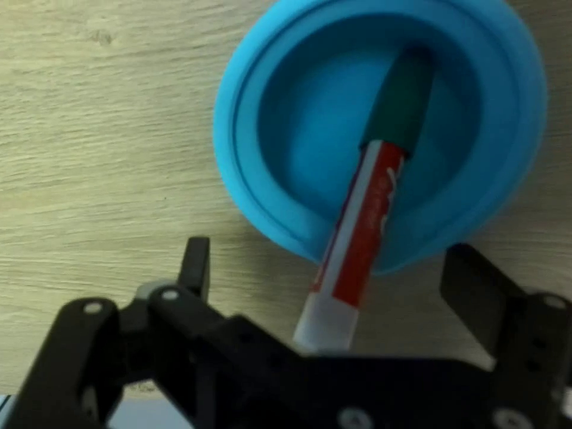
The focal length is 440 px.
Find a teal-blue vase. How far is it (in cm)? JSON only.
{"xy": [235, 148], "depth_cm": 15.6}
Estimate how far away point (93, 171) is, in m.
0.255
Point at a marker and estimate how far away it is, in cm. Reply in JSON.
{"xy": [364, 220], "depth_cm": 14.1}
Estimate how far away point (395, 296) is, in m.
0.269
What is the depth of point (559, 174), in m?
0.216
